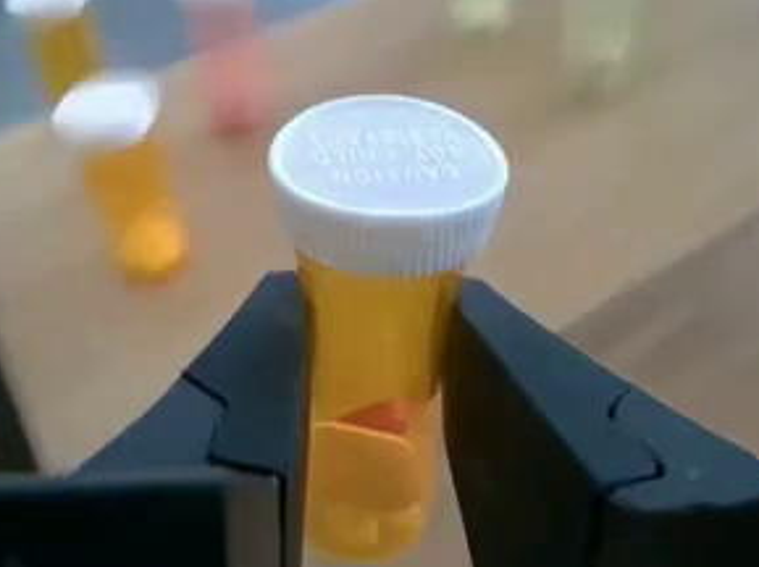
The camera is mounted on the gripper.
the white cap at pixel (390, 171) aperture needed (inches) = 1.0
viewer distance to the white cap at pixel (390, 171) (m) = 0.094
